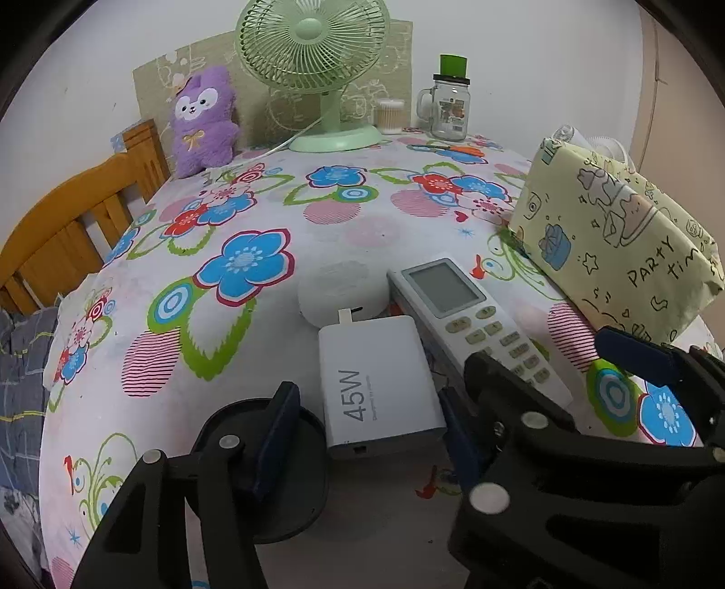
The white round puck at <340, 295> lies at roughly 150 mm from the camera.
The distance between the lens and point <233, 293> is 178 mm.
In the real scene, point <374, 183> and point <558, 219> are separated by 203 mm, point to point.
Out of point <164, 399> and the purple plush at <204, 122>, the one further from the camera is the purple plush at <204, 122>.
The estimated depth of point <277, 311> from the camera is 167 mm.
